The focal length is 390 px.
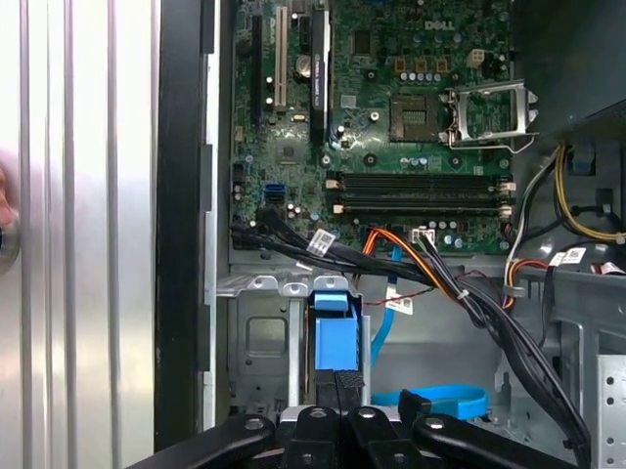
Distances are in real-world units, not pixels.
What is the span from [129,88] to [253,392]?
299 millimetres

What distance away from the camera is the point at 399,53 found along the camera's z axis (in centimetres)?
34.0

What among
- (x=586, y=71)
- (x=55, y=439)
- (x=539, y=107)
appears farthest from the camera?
(x=55, y=439)

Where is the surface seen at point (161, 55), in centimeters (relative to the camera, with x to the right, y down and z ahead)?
(-6.9, -8.5, 17.8)

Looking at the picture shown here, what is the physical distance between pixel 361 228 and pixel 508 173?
13.8 cm

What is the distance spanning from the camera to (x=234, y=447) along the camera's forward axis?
0.097 metres

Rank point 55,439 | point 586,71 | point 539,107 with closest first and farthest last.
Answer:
point 586,71 → point 539,107 → point 55,439

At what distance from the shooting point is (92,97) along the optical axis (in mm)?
353

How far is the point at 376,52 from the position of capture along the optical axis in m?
0.340

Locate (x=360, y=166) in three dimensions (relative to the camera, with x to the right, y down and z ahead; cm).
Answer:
(4.3, -6.3, 33.7)

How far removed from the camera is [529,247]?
1.140 feet

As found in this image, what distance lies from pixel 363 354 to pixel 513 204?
0.667 ft

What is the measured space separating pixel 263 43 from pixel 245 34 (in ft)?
0.060

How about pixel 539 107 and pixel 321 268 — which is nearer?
pixel 321 268

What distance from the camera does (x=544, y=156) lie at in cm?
34.5

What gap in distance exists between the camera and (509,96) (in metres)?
0.338

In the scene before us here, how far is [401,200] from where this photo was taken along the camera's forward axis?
324 millimetres

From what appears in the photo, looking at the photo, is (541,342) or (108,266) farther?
(108,266)

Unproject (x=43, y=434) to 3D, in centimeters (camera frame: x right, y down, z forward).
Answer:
(-24.3, 17.8, 34.9)

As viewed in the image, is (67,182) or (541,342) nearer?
(541,342)

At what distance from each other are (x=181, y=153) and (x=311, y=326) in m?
0.105

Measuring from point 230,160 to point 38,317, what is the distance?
8.94 inches

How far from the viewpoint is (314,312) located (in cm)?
19.8
